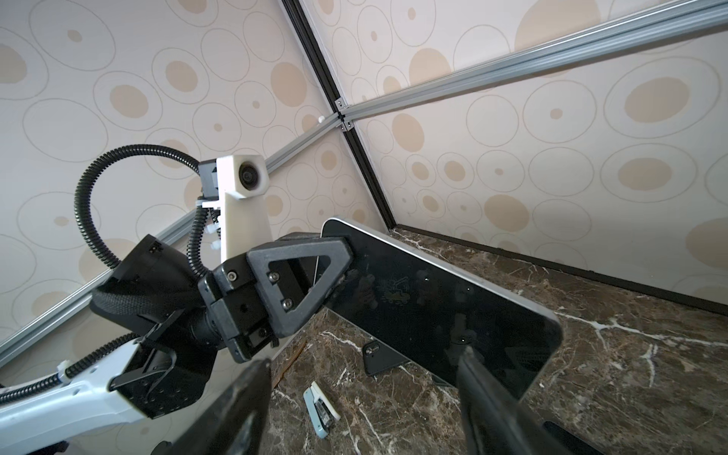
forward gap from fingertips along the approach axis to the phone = 5.4 centimeters
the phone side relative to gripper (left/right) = right
